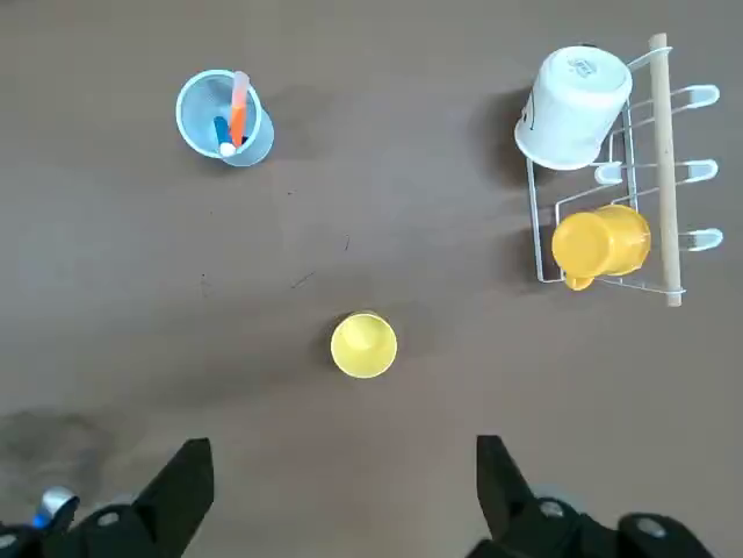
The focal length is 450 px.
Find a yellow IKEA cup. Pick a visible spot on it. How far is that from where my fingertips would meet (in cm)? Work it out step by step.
Where the fingertips would meet: at (348, 438), depth ≈ 15.6 cm
Yellow IKEA cup: at (363, 345), depth ≈ 56.9 cm
Ahead = object depth - fingertip depth = 56.9 - 15.6 = 41.3 cm
Right of the fingertips ≈ -0.3 cm
Down from the fingertips ≈ 2.7 cm
Straight-line distance = sqrt(ahead^2 + right^2 + down^2) = sqrt(41.3^2 + (-0.3)^2 + 2.7^2) = 41.4 cm
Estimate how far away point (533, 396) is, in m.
0.611
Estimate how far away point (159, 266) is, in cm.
58.2
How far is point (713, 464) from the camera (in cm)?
62.5
